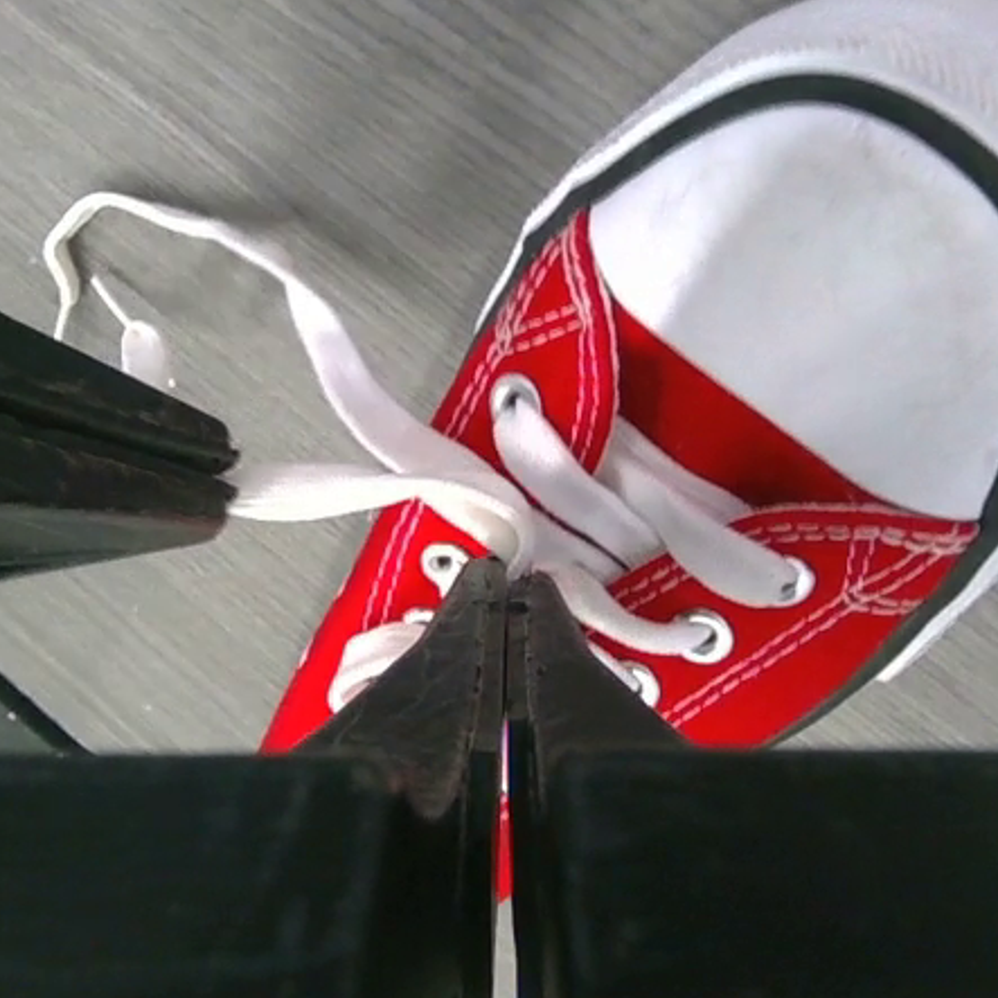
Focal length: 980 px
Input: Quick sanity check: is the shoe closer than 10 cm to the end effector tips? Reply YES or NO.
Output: YES
